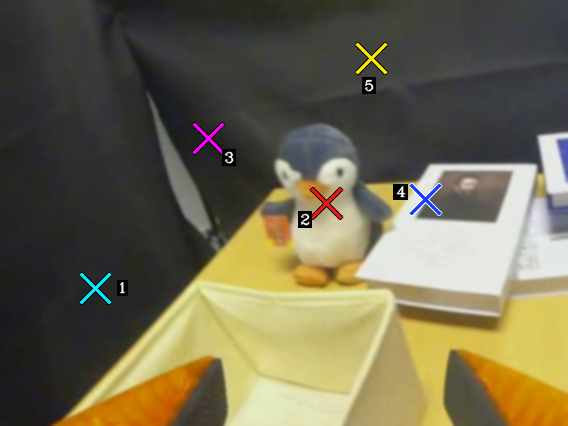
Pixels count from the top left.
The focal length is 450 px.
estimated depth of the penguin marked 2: 555 mm
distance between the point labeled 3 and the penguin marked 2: 593 mm
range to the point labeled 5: 779 mm
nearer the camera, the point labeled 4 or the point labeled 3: the point labeled 4
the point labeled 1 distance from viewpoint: 927 mm
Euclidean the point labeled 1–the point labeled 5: 788 mm
